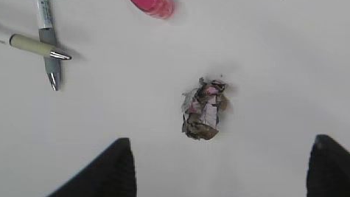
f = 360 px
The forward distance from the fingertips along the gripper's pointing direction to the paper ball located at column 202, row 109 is 0.149 m.
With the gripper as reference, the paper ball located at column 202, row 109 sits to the left.
